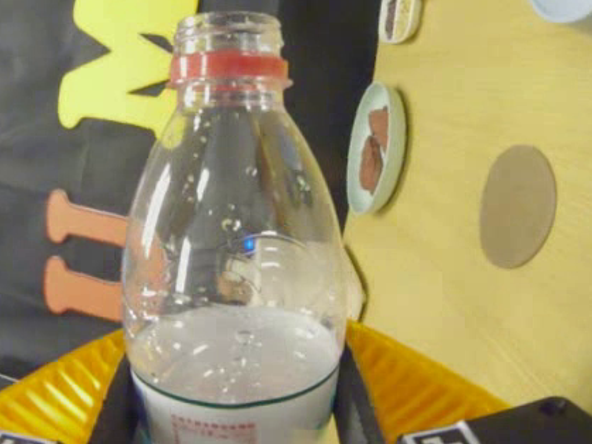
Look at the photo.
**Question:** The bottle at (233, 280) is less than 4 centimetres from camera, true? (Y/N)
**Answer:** N

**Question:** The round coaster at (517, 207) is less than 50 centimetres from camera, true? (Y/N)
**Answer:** Y

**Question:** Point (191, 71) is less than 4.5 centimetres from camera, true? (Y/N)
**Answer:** N

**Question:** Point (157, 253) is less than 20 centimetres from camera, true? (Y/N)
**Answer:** Y

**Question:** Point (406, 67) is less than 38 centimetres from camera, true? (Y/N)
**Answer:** N

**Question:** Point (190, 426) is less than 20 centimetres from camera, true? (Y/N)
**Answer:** Y

